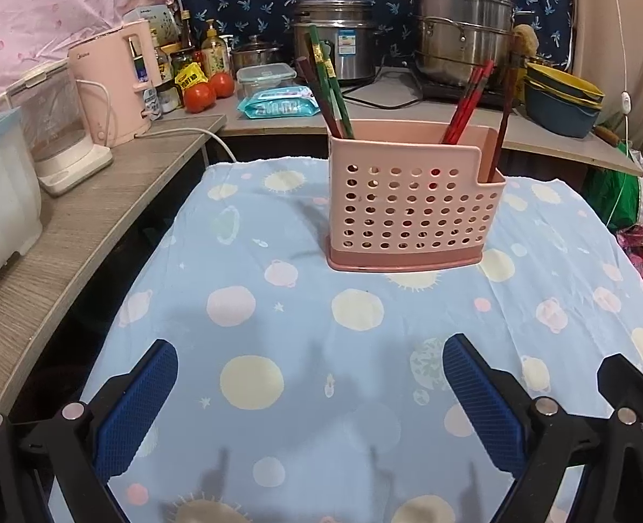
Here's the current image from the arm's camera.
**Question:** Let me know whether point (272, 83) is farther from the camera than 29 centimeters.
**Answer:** yes

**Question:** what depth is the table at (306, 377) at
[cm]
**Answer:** approximately 26.4 centimeters

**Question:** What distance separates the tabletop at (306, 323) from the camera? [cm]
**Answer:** approximately 30.1 centimeters

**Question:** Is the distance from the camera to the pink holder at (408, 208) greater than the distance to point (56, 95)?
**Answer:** no

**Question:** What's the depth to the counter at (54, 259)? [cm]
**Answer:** approximately 30.7 centimeters

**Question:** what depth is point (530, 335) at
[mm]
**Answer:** approximately 279 millimeters

